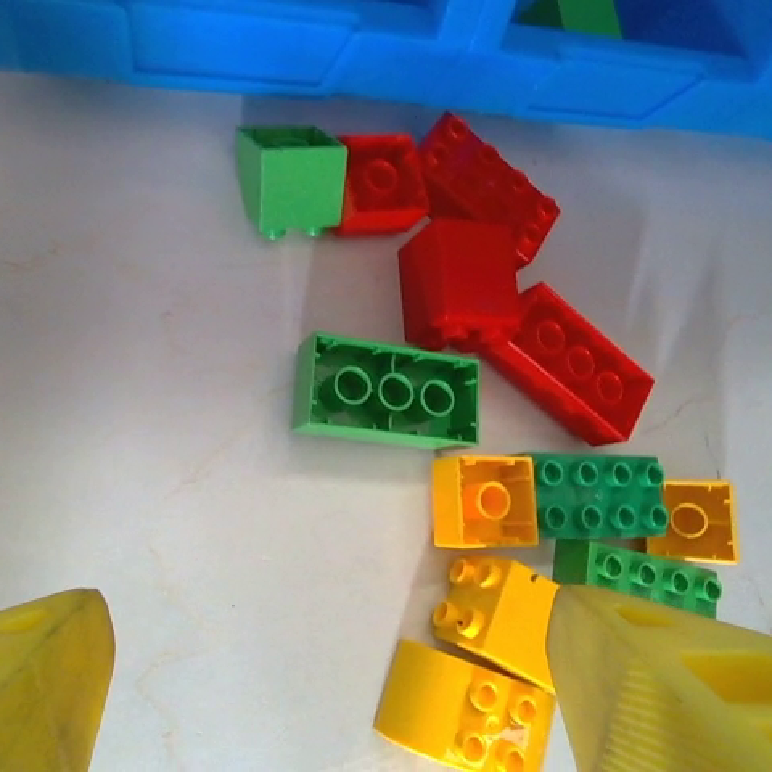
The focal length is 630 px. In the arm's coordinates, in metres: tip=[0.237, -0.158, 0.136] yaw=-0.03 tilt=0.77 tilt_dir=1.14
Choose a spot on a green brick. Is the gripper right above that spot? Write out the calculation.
Green brick: pixel (362, 390)
Where the gripper would land: (198, 581)
Error right in the image: about 0.049 m
Error up in the image: about 0.062 m
Image right, in the arm's axes = (cos(yaw), sin(yaw)) = (cos(-0.03), sin(-0.03)) = (1.000, -0.030)
Image up, in the arm's axes = (-sin(yaw), cos(yaw)) = (0.030, 1.000)
Move = error right * image right + error up * image up = 0.049 * (1.000, -0.030) + 0.062 * (0.030, 1.000) = (0.051, 0.061) m
Target = tip + move = (0.237, -0.158) + (0.051, 0.061) = (0.288, -0.097) m
Length of the move = sqrt(0.051^2 + 0.061^2) = 0.080 m
Lined up (within 0.02 m)? 0.080 >= 0.02, so no
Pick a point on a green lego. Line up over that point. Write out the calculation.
Green lego: pixel (291, 168)
Where the gripper would land: (198, 581)
Error right in the image: about 0.021 m
Error up in the image: about 0.134 m
Image right, in the arm's axes = (cos(yaw), sin(yaw)) = (cos(-0.03), sin(-0.03)) = (1.000, -0.030)
Image up, in the arm's axes = (-sin(yaw), cos(yaw)) = (0.030, 1.000)
Move = error right * image right + error up * image up = 0.021 * (1.000, -0.030) + 0.134 * (0.030, 1.000) = (0.025, 0.133) m
Target = tip + move = (0.237, -0.158) + (0.025, 0.133) = (0.262, -0.025) m
Length of the move = sqrt(0.025^2 + 0.133^2) = 0.135 m
Lined up already (within 0.02 m)? 0.135 >= 0.02, so no
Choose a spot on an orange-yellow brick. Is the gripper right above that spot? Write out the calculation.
Orange-yellow brick: pixel (455, 711)
Where the gripper would land: (198, 581)
Error right in the image: about 0.081 m
Error up in the image: about -0.043 m
Image right, in the arm's axes = (cos(yaw), sin(yaw)) = (cos(-0.03), sin(-0.03)) = (1.000, -0.030)
Image up, in the arm's axes = (-sin(yaw), cos(yaw)) = (0.030, 1.000)
Move = error right * image right + error up * image up = 0.081 * (1.000, -0.030) + (-0.043) * (0.030, 1.000) = (0.080, -0.045) m
Target = tip + move = (0.237, -0.158) + (0.080, -0.045) = (0.317, -0.203) m
Length of the move = sqrt(0.080^2 + (-0.045)^2) = 0.092 m
Lined up (within 0.02 m)? 0.092 >= 0.02, so no
